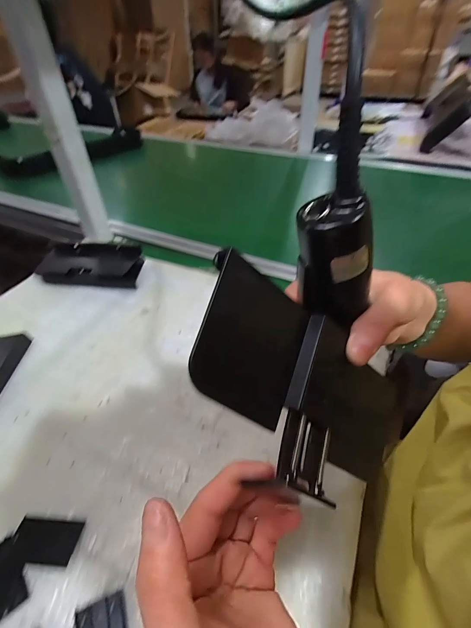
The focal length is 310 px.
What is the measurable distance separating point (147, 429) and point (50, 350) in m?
0.195

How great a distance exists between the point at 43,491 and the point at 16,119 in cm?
166.6

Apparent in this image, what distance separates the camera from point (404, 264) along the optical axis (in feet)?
2.008

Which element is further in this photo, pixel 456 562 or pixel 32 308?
pixel 32 308

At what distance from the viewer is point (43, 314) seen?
1.560ft

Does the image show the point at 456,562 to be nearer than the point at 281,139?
Yes

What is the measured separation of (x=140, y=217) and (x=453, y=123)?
1179mm

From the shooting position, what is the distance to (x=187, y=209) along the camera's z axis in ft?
4.328

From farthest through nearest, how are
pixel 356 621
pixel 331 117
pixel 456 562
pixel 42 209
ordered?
pixel 331 117
pixel 42 209
pixel 356 621
pixel 456 562

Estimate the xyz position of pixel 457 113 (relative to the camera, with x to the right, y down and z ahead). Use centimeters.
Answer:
(62.2, -56.1, 87.9)

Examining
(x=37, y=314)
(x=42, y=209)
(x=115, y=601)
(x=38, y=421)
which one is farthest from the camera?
(x=42, y=209)

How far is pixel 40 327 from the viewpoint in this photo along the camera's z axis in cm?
45.7

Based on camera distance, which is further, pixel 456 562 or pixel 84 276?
pixel 84 276

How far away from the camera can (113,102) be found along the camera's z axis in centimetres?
173.3

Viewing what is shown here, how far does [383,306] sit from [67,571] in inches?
12.52

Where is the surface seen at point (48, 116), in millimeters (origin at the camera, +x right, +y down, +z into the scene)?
(-286, -302, 481)

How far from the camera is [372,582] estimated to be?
0.299 meters

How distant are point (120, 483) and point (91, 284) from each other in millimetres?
334

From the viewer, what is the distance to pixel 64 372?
1.306 ft

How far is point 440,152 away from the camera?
999 mm

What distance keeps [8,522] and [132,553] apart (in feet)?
0.384

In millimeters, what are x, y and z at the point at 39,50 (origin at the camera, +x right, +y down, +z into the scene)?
(-263, -354, 422)

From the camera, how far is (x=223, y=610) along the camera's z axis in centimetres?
15.0
